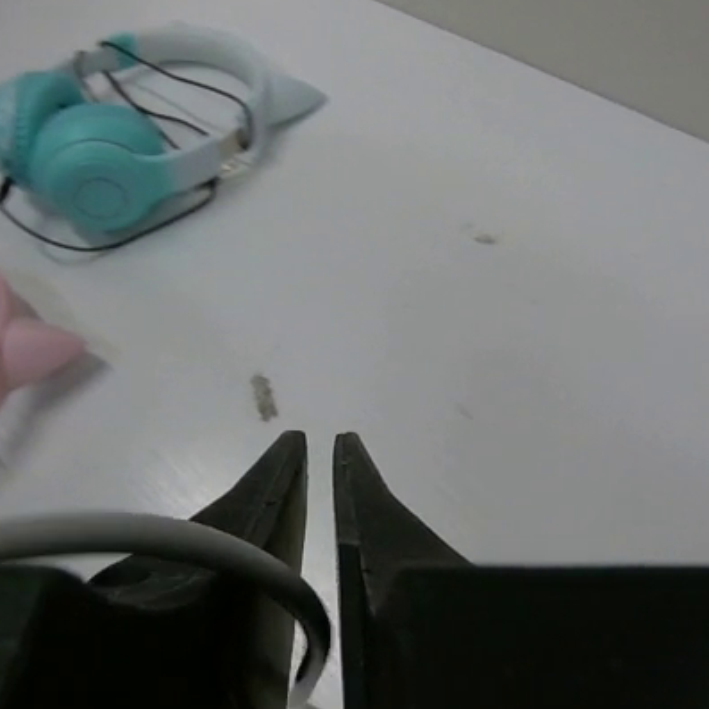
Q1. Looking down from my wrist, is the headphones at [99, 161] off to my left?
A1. Yes.

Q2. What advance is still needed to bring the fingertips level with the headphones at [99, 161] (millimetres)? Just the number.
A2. 290

